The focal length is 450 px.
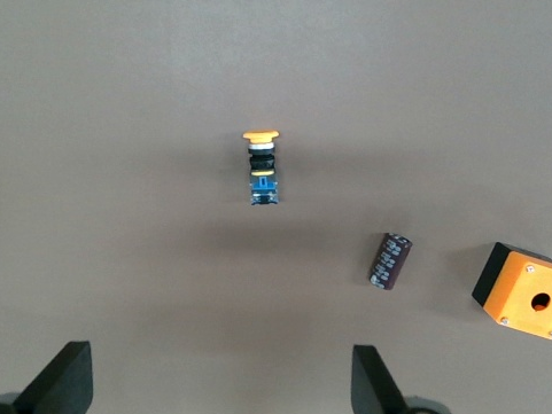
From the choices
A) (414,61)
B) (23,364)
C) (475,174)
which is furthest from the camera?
(23,364)

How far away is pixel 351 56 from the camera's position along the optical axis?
481mm

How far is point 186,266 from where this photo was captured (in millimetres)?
544

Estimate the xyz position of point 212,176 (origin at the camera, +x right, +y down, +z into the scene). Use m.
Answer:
(-0.074, -0.036, 0.514)

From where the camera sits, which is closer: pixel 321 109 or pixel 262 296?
pixel 321 109

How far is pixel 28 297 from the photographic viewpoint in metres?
0.550

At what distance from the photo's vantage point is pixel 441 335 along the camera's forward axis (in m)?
0.581

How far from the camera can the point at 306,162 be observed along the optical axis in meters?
0.512

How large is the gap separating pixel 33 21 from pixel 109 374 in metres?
0.444

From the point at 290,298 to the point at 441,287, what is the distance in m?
0.187

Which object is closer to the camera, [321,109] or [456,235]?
[321,109]

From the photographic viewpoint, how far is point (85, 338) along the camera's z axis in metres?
0.569

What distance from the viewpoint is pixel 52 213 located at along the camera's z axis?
0.520m

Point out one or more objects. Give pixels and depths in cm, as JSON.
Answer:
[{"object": "orange box", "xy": [531, 290], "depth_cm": 49.3}]

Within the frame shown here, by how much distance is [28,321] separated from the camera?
56.0 cm

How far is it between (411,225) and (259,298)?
0.672 ft

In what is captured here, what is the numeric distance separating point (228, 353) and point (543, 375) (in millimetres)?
414

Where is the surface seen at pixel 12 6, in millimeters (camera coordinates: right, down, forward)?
(-284, -216, 454)
